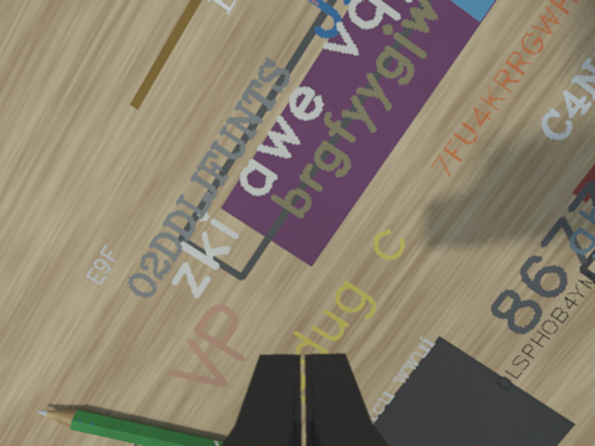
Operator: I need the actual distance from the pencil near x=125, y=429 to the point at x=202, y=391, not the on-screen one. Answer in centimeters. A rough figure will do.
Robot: Approximately 4 cm.
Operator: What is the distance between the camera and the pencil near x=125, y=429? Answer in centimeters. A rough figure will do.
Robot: Approximately 22 cm.
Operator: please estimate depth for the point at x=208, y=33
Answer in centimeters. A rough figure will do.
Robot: Approximately 20 cm.
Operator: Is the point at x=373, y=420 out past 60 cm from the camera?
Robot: No.
